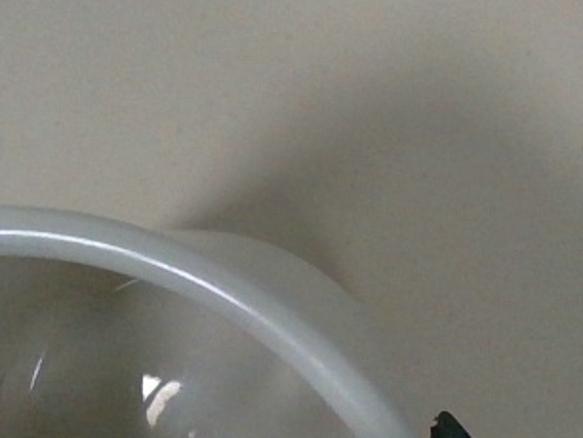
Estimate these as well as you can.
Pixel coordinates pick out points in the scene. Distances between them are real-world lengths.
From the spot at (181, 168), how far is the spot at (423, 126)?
Close to 6.0 centimetres.
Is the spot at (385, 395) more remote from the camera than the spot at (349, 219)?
no
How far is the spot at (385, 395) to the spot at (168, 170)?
Around 12.4 centimetres, point to point.
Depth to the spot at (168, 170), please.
Approximately 18.9 centimetres.
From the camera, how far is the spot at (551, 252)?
17.4 centimetres, roughly.
